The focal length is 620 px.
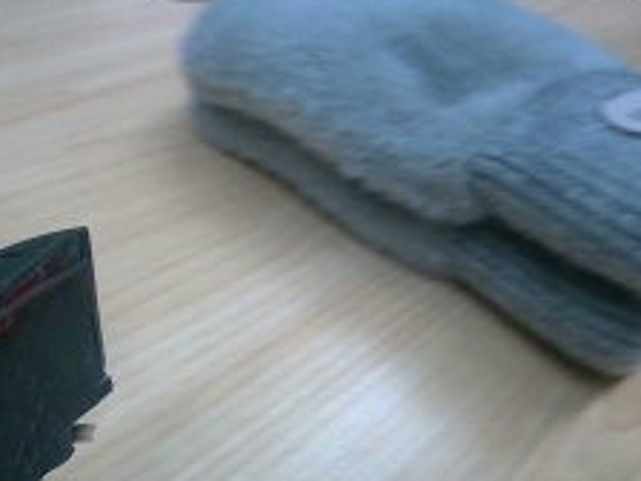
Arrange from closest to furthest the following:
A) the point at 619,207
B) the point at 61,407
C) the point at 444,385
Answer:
1. the point at 61,407
2. the point at 619,207
3. the point at 444,385

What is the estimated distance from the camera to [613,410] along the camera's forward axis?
0.514ft

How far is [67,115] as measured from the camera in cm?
29.3

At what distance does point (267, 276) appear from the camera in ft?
0.657

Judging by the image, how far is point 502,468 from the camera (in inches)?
5.67

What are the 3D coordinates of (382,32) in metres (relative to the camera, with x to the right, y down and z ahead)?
(0.020, -0.067, 0.199)

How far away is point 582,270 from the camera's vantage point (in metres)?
0.157

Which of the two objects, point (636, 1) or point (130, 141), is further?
point (636, 1)

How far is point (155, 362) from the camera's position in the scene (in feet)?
0.562

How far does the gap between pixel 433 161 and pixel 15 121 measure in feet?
0.689

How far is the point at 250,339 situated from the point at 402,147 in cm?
7.0

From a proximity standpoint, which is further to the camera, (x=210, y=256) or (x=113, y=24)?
(x=113, y=24)

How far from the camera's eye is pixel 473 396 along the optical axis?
0.527 feet

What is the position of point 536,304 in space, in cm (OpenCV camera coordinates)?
(5.8, 1.7, 16.4)

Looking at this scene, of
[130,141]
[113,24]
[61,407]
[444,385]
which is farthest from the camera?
[113,24]

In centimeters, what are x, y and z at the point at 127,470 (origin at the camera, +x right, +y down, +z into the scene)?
(-4.4, 5.3, 14.5)

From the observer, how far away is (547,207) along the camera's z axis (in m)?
0.146

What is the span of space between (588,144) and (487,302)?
0.203ft

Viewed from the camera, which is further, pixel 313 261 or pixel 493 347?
pixel 313 261

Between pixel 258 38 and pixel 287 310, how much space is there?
92 millimetres

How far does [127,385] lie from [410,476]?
0.252ft

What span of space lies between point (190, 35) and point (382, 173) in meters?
0.099

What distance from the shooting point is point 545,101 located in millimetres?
161
